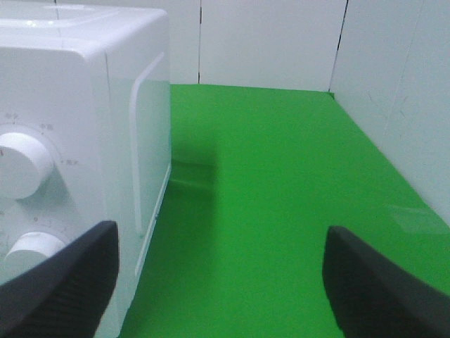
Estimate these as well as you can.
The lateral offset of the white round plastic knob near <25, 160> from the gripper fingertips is 11.0 cm left.
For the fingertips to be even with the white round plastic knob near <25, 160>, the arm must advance 8.6 cm.
